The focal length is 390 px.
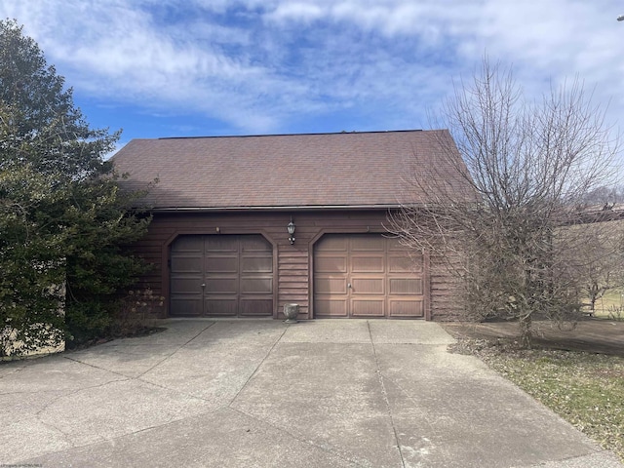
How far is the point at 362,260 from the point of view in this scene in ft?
32.1

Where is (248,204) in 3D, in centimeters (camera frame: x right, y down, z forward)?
(-159, -74, 973)

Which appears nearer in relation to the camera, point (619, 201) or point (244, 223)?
point (619, 201)

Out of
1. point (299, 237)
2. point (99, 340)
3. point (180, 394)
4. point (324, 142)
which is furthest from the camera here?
point (324, 142)

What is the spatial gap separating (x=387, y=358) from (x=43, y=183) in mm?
6403

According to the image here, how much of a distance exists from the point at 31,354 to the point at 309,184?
718cm

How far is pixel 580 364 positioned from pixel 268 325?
6.00m

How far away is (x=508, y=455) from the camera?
337 cm

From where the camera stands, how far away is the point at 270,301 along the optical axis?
9.96 m

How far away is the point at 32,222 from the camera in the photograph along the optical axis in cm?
669

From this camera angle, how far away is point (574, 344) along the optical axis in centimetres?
736

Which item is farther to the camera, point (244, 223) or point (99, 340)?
point (244, 223)

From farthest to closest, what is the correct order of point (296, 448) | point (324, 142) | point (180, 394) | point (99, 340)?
point (324, 142) > point (99, 340) > point (180, 394) > point (296, 448)

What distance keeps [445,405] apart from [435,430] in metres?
0.72

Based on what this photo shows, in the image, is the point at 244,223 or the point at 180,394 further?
the point at 244,223

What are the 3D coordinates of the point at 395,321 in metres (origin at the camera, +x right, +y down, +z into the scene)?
(2.01, 2.10, 9.41)

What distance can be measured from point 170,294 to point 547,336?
28.7 ft

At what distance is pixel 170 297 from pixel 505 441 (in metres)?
8.50

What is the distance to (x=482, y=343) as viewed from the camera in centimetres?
714

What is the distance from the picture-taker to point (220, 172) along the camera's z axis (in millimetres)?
11383

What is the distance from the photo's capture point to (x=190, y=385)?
204 inches

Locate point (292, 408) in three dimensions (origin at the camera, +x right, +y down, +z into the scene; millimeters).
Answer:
(-225, 1960, 4398)

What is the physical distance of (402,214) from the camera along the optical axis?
907 cm
